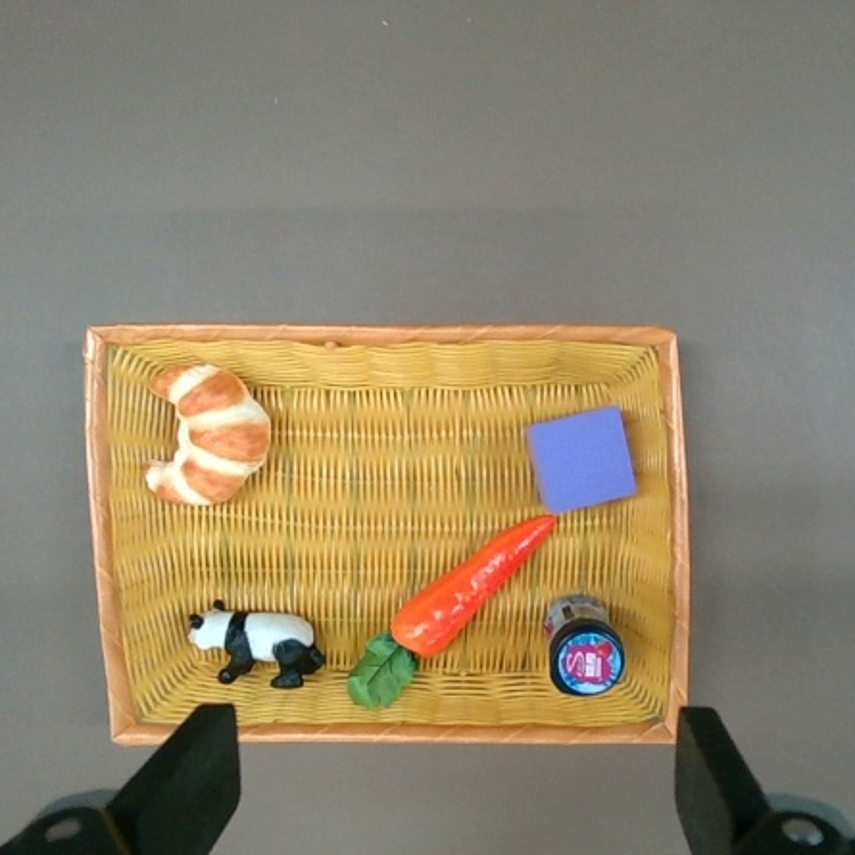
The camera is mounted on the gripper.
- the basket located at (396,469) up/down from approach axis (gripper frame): 27mm up
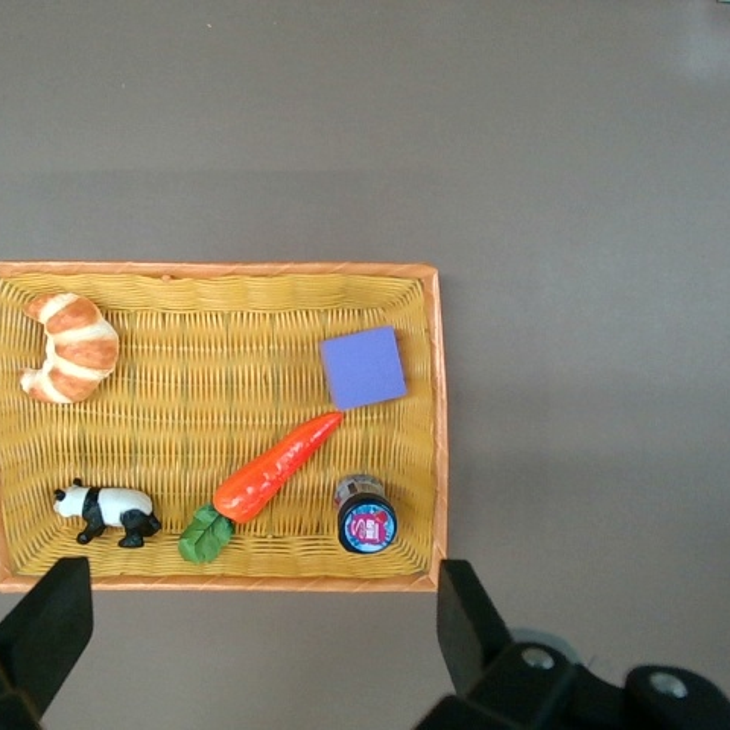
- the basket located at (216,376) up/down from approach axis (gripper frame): 23mm up
